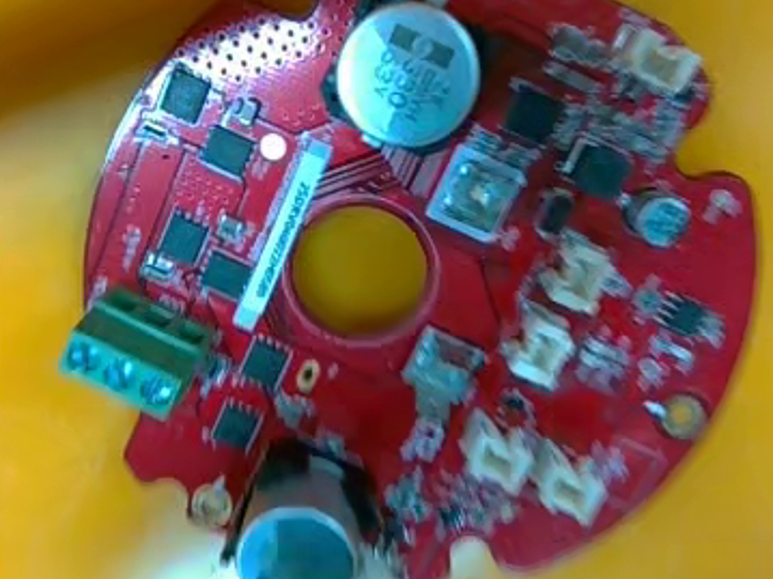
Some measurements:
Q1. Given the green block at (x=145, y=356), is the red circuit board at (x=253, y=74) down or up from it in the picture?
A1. up

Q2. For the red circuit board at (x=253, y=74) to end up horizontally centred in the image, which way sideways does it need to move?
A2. right

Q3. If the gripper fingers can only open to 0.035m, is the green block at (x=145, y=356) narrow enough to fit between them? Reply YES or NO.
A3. YES

